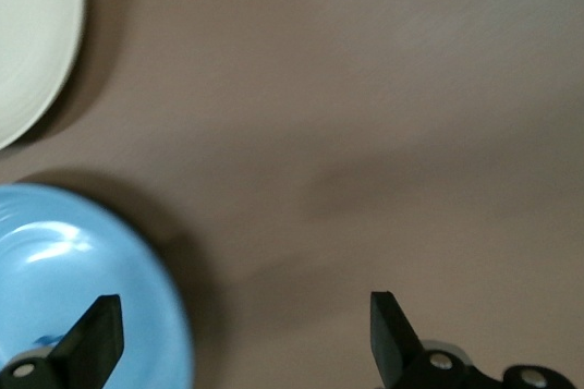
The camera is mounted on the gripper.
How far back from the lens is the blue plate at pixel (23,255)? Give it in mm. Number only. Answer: 259
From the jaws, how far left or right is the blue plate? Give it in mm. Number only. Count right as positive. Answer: -145
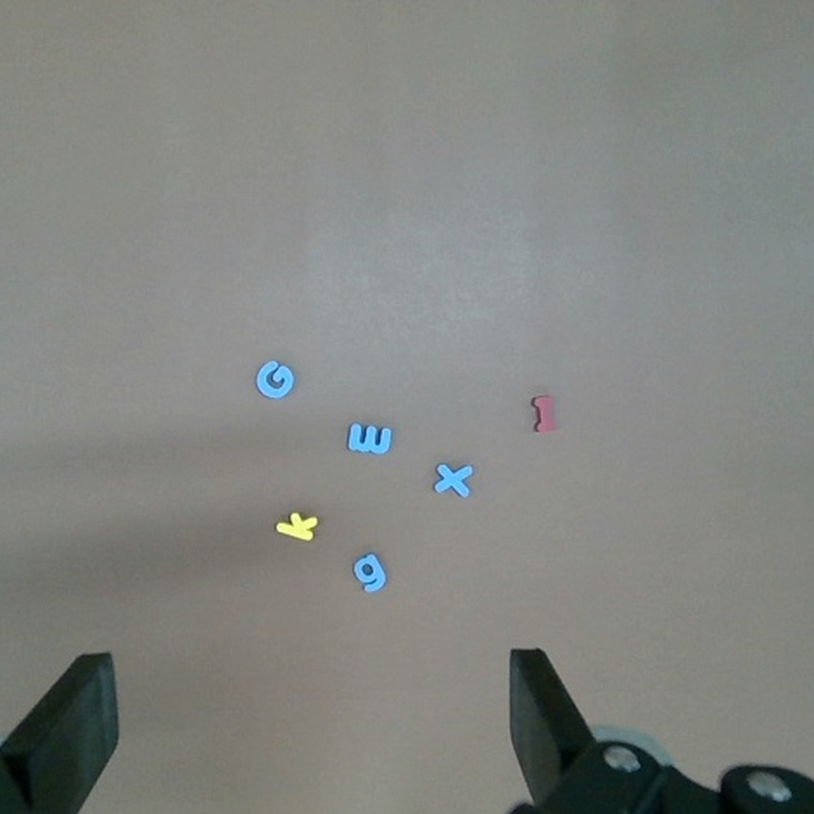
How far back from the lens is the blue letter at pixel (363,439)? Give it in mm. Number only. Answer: 602
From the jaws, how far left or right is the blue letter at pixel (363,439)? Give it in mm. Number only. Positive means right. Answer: +20
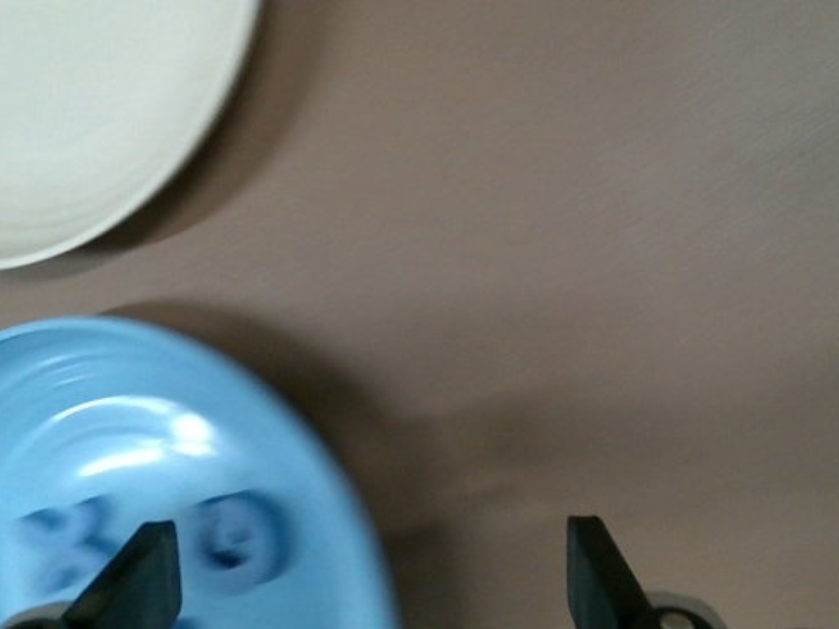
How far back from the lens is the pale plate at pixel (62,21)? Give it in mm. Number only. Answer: 229
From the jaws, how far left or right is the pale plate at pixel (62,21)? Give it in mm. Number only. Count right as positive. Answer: -114
